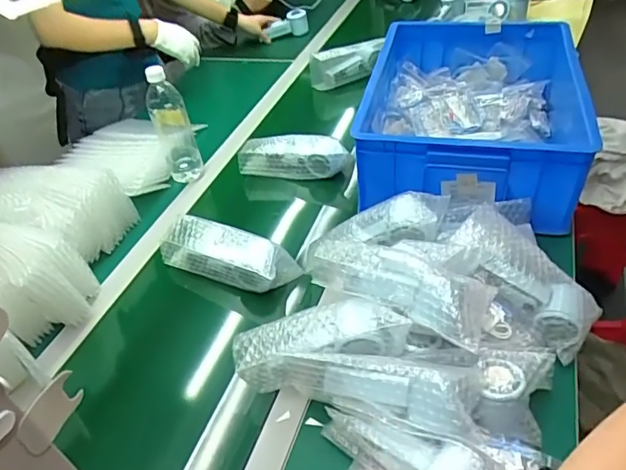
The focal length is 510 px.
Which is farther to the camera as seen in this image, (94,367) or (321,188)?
(321,188)

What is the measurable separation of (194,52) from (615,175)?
972mm

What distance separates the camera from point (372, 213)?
70.5cm

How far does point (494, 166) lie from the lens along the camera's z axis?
72.0 centimetres

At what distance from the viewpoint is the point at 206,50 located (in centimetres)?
141.5

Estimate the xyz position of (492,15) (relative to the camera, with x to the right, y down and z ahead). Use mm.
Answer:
(410, -500, 1161)

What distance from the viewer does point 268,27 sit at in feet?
4.758

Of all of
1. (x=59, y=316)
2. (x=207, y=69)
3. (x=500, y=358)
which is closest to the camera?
(x=500, y=358)

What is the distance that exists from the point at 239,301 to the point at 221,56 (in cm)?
85.5

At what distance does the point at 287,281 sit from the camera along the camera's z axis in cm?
78.2

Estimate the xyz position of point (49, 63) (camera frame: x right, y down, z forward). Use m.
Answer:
(-0.604, -0.393, 1.165)

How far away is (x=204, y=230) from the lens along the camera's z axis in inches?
30.83

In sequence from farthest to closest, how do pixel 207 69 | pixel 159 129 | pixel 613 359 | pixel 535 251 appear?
pixel 207 69, pixel 613 359, pixel 159 129, pixel 535 251

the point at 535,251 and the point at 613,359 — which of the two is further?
the point at 613,359

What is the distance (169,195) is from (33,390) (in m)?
0.426

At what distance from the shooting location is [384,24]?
1.505 m

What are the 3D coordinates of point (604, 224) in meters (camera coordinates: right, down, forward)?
(0.627, -0.023, 1.095)

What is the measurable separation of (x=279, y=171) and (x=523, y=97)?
1.549 feet

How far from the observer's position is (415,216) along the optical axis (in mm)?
662

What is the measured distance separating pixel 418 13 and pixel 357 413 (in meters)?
1.327

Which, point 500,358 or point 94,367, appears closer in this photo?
point 500,358

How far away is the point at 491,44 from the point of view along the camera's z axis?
0.997m

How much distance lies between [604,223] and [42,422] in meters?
1.148
